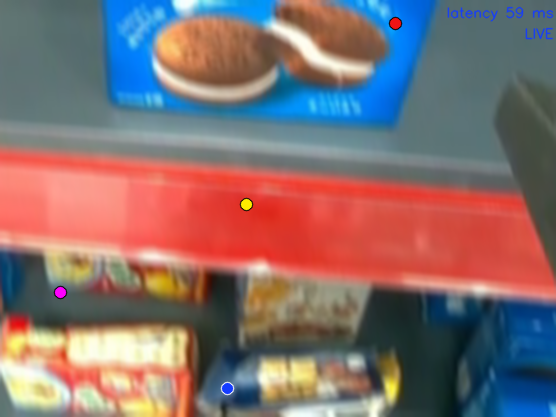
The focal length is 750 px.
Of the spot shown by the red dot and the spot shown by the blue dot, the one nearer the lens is the spot shown by the red dot.
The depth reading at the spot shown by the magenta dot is 62.9 centimeters.
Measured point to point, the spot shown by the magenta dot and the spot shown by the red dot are 46.9 centimeters apart.
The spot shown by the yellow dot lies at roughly 26.3 centimeters from the camera.
